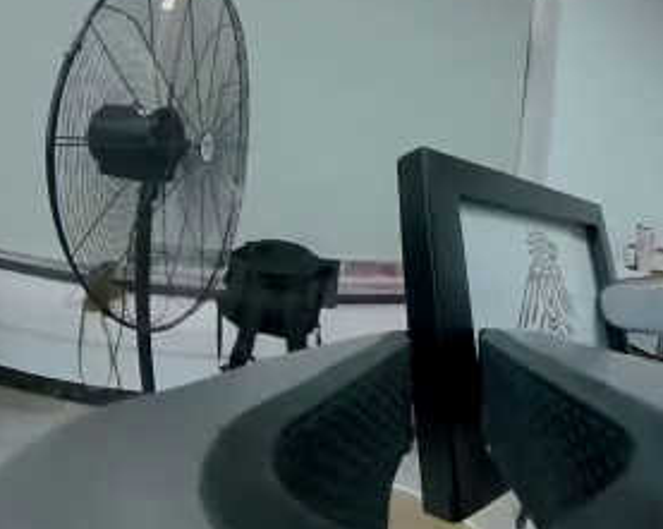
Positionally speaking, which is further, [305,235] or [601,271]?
[305,235]

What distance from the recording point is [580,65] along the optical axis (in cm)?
130.3

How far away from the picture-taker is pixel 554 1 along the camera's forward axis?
1.231 metres

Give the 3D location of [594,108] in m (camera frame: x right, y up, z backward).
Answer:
(1.317, 0.742, -1.379)

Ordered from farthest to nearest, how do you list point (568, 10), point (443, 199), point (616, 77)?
1. point (616, 77)
2. point (568, 10)
3. point (443, 199)

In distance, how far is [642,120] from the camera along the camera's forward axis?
143.6cm

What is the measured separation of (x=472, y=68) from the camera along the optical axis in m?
1.439

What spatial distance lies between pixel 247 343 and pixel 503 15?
188.8 centimetres

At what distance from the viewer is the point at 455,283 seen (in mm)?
115

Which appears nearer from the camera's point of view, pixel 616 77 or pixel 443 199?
pixel 443 199

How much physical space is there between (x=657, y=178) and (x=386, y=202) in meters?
1.693

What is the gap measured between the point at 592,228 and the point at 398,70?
1.508 metres

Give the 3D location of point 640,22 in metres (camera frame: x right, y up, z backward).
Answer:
(1.765, 1.351, -1.262)

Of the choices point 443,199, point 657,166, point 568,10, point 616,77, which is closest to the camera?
point 443,199

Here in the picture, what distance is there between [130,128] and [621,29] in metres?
2.294

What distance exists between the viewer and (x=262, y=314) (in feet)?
4.572

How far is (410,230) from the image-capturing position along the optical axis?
0.117 meters

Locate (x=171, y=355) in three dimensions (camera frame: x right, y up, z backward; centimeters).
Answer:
(-60.3, -35.3, -143.0)

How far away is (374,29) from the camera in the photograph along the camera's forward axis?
1345 mm

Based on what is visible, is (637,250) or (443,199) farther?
(637,250)

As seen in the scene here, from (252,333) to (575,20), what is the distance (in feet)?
6.757

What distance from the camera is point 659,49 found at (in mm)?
1322

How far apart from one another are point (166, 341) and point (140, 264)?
61.9 centimetres
